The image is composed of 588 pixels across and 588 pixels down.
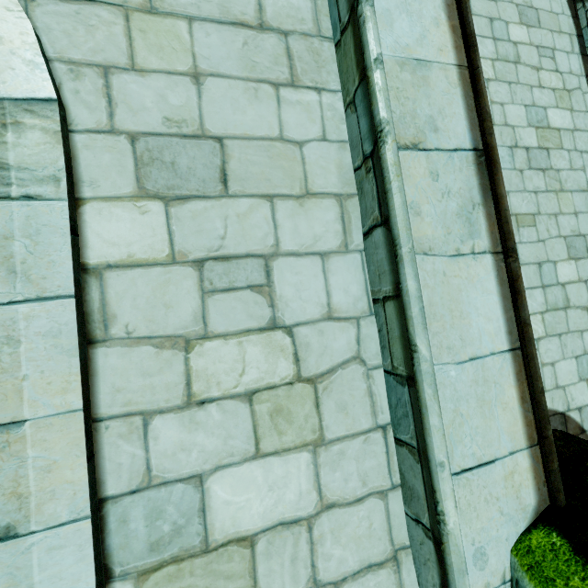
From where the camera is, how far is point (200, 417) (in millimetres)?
1392

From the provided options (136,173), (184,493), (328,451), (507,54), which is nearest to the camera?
(184,493)

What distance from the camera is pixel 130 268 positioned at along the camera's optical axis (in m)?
1.38

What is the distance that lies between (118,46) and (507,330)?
2.45 meters

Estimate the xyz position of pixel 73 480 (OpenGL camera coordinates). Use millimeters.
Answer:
(-876, -741, -1165)

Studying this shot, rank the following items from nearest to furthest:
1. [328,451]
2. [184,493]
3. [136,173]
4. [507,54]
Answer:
[184,493]
[136,173]
[328,451]
[507,54]

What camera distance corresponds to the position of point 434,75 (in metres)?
1.58

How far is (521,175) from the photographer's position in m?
4.11

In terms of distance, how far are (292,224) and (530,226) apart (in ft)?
13.5

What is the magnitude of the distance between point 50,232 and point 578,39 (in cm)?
776

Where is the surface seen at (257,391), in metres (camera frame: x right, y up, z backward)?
(-0.18, -0.49, -1.48)

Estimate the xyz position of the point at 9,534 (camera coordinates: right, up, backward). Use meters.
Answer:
(-1.06, -0.90, -1.10)

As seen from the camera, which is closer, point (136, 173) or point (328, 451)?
point (136, 173)

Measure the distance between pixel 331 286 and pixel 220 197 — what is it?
2.48 ft

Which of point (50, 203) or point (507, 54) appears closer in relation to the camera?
point (50, 203)

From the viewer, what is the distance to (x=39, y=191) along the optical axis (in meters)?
1.24

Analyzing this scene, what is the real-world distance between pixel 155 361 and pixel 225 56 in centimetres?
166

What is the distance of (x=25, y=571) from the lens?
43.2 inches

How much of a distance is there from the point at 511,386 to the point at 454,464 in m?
0.50

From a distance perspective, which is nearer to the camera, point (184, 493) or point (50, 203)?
point (50, 203)

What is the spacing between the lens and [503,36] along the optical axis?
433 centimetres

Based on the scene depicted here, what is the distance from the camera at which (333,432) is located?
5.10ft

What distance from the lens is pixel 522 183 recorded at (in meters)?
4.10
